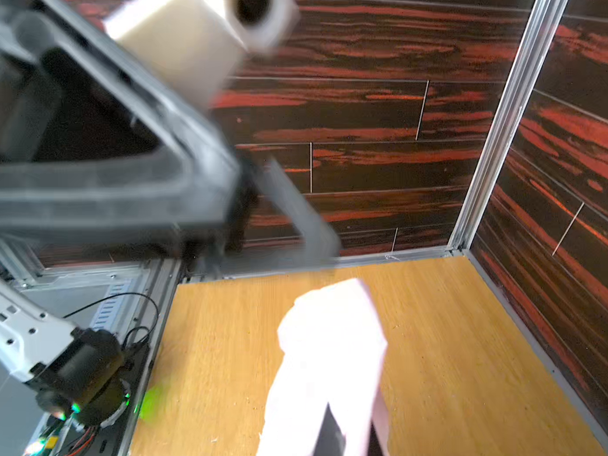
Depth estimate for the spot at pixel (553, 40), please.
A: 261mm B: 482mm
=> B
What depth does the camera see the spot at pixel (425, 44) at?
A: 515mm B: 1052mm C: 1504mm D: 736mm
=> A
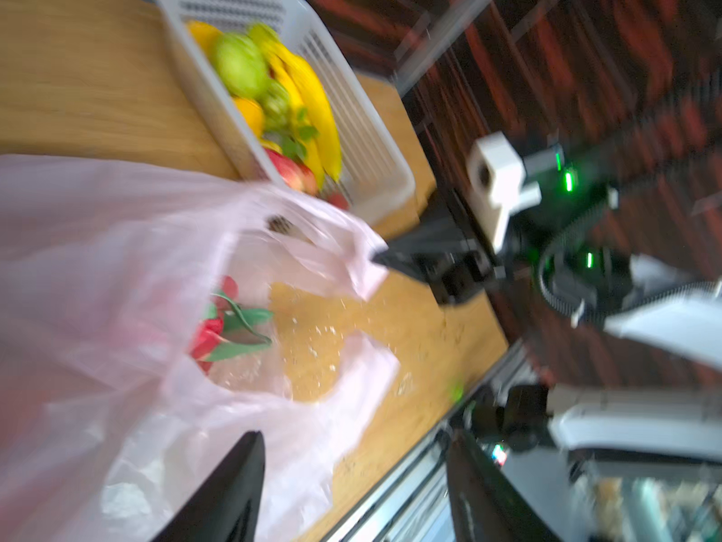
Depth estimate for the spot at pixel (546, 283), please.
A: 158mm B: 80mm C: 620mm D: 313mm
=> D
What depth does the camera see the spot at pixel (616, 305) at?
A: 540mm B: 302mm C: 967mm D: 1730mm
=> B
